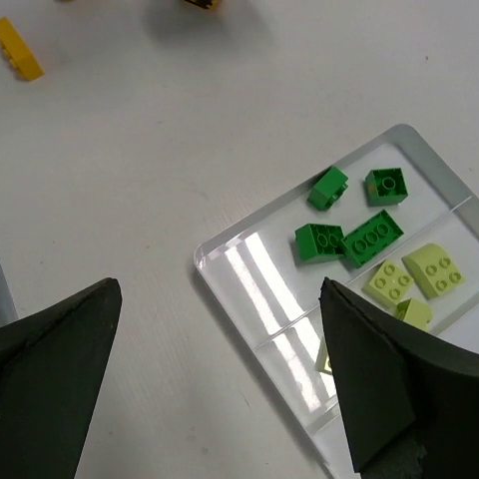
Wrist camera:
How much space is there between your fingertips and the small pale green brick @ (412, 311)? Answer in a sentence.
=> The gap between the jaw tips and the small pale green brick @ (412, 311) is about 10.0 inches.
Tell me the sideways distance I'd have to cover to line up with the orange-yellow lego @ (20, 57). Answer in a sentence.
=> Measured left/right from the fingertips, the orange-yellow lego @ (20, 57) sits 9.0 inches left.
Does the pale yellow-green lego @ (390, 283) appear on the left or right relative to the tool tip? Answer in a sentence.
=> For alignment with the pale yellow-green lego @ (390, 283), the direction of travel is right.
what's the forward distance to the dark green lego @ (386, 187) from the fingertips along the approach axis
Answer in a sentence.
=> Depth-wise, along the approach, the dark green lego @ (386, 187) lies in front of the fingers by 8.7 inches.
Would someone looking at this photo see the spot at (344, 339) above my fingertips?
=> No.
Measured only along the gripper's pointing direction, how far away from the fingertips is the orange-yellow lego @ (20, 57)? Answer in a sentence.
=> For the fingertips to be even with the orange-yellow lego @ (20, 57), the arm must advance 13.3 inches.
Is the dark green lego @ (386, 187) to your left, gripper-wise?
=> no
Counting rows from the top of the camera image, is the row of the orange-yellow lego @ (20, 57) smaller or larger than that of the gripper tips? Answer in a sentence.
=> The row number is smaller for the orange-yellow lego @ (20, 57).
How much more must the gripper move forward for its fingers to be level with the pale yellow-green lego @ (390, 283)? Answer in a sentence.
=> To be level with the pale yellow-green lego @ (390, 283), the gripper must still advance 4.7 inches.
